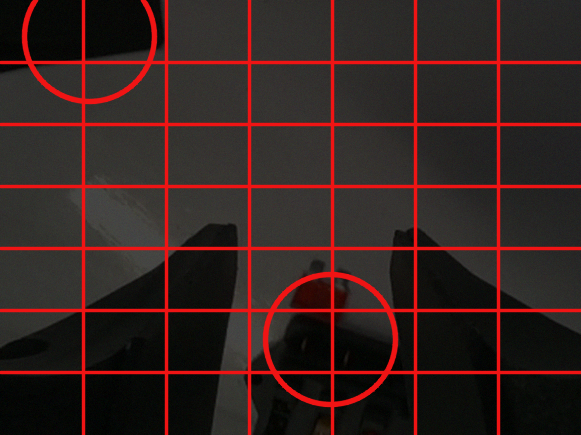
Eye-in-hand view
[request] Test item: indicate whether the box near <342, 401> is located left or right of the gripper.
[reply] Right
